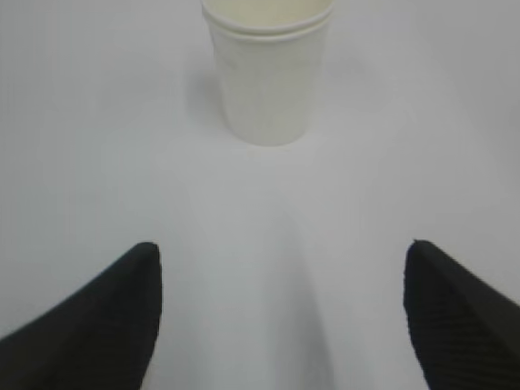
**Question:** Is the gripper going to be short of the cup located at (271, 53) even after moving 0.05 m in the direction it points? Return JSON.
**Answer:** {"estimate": true}

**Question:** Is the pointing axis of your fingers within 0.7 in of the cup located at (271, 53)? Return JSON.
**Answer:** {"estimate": false}

